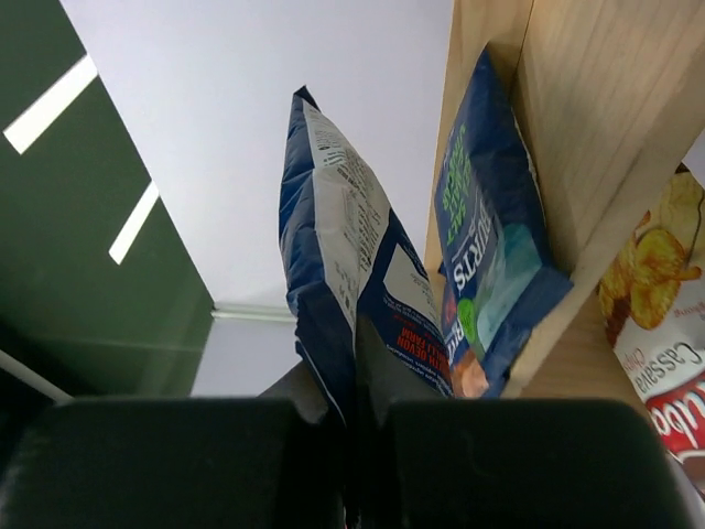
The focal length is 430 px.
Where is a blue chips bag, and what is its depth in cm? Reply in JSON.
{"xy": [505, 281], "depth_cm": 23.1}
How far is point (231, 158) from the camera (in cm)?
67.4
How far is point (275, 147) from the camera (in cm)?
64.3
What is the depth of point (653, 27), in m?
0.14
